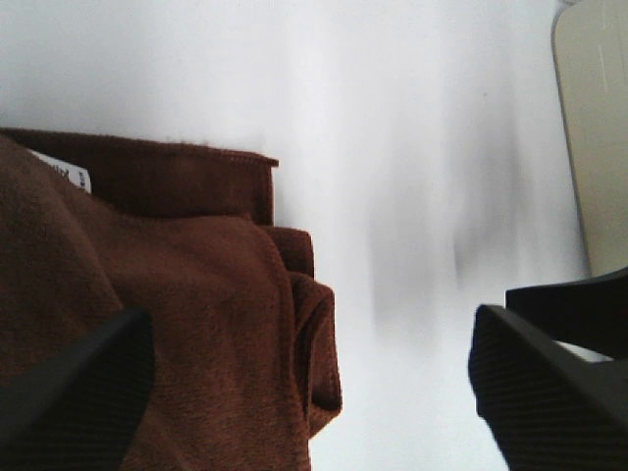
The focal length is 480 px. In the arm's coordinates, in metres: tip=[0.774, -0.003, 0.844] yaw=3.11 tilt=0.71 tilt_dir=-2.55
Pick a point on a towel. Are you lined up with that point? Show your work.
Towel: pixel (178, 295)
Spot straight below the gripper: (209, 307)
Offset right in the picture ~ -0.011 m
Offset up in the picture ~ 0.005 m
Picture right, in the arm's axes = (cos(yaw), sin(yaw)) = (cos(3.11), sin(3.11)) = (-1.000, 0.032)
Picture up, in the arm's axes = (-sin(yaw), cos(yaw)) = (-0.032, -1.000)
Move = offset right * picture right + offset up * picture up = -0.011 * (-1.000, 0.032) + 0.005 * (-0.032, -1.000) = (0.011, -0.005) m
Target = tip + move = (0.774, -0.003) + (0.011, -0.005) = (0.785, -0.008) m
Length of the move = sqrt(0.011**2 + (-0.005)**2) = 0.012 m
Lined up (within 0.02 m)? 0.012 < 0.02, so yes
